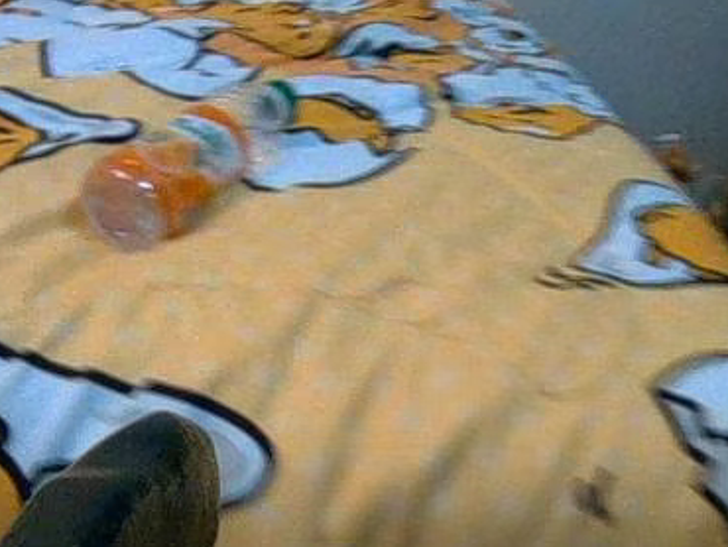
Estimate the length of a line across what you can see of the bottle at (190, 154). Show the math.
Actual size ~ 4.9 cm
Endpoints: (171, 122), (214, 195)
Size in the image = sqrt((214 - 171)**2 + (195 - 122)**2) = 85 px
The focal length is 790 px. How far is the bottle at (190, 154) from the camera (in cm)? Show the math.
Depth = focal length * actual size / size in the image = 790 * 4.9 / 85 = 45.5 cm
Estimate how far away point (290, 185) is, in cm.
49.0
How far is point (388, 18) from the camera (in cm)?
95.1
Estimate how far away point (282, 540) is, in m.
0.345
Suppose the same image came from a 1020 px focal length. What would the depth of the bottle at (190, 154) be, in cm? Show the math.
Depth = focal length * actual size / size in the image = 1020 * 4.9 / 85 = 58.8 cm
